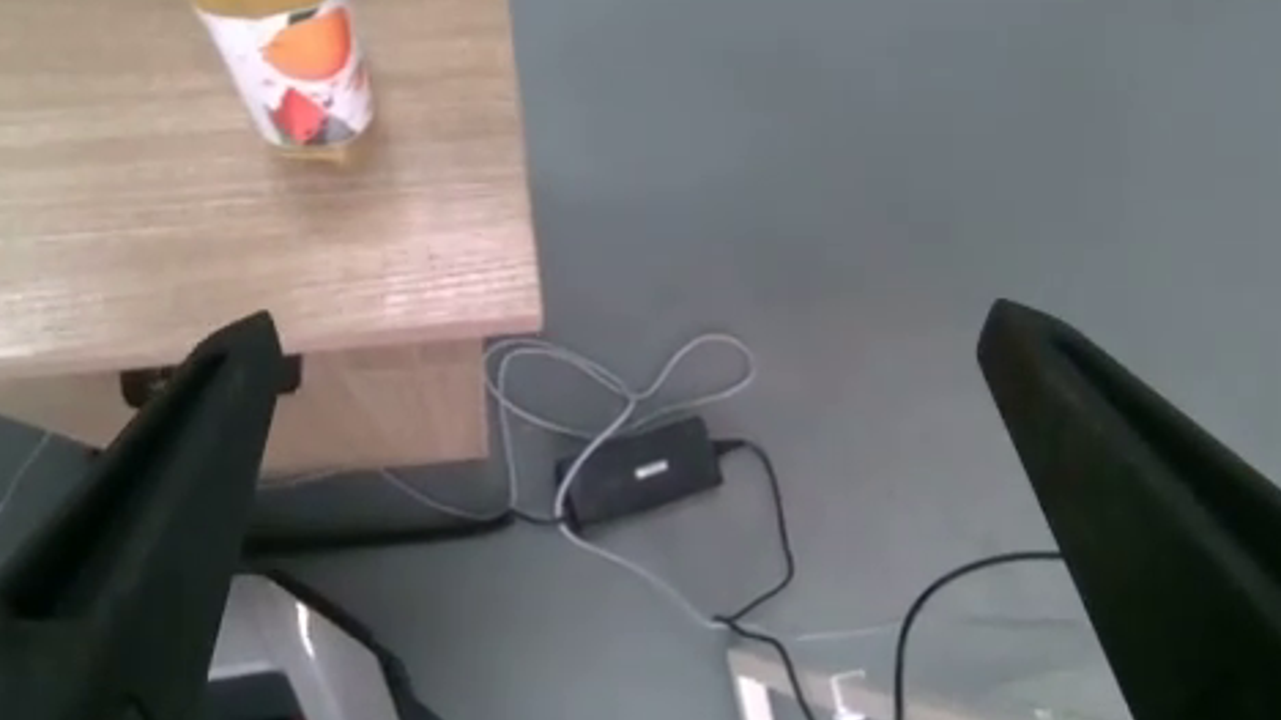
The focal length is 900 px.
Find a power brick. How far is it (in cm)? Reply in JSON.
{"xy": [647, 466], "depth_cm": 117.4}
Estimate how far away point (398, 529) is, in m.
1.167
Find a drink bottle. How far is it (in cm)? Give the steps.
Pixel: (277, 17)
Opposite edges: (212, 36), (348, 5)
Apparent size = sqrt((348 - 212)^2 + (36 - 5)^2) = 139 px
Actual size ≈ 5.6 cm
Depth = focal length * actual size / apparent size = 900 * 5.6 / 139 = 36.3 cm
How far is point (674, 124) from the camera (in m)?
1.356
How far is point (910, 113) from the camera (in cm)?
139.5
